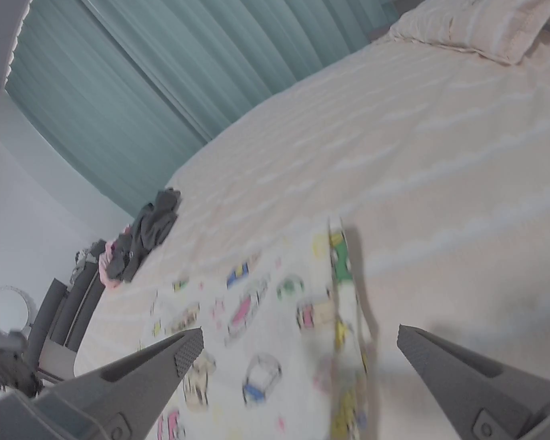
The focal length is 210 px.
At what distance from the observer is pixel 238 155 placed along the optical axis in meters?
0.637

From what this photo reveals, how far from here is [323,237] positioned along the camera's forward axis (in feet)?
0.554

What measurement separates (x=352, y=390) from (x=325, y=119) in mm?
461

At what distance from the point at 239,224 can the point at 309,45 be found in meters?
1.386

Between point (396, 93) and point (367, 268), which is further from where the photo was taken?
point (396, 93)

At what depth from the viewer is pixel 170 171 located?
185.7 centimetres

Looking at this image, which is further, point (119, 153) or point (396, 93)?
point (119, 153)

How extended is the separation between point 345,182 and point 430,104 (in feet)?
0.636

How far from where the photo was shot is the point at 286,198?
0.302 meters

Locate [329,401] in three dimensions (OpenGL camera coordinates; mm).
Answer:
(28, -100, -87)

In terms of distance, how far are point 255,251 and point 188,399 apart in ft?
0.591

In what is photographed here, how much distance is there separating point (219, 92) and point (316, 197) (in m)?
1.493

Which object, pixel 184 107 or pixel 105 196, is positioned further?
pixel 105 196

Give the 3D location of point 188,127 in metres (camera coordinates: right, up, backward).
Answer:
(-0.710, 0.744, -1.554)

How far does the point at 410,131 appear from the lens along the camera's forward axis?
0.748ft

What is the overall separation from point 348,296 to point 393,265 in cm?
4.7

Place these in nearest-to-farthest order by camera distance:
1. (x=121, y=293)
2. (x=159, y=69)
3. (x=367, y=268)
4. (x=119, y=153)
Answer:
(x=367, y=268)
(x=121, y=293)
(x=159, y=69)
(x=119, y=153)

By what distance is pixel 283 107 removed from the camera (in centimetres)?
75.2

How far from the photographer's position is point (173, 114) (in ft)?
4.837

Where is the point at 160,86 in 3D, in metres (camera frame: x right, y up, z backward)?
(-0.872, 0.999, -1.304)

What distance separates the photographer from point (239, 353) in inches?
5.53

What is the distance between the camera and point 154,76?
1252 mm

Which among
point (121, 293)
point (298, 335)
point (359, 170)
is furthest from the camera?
point (121, 293)
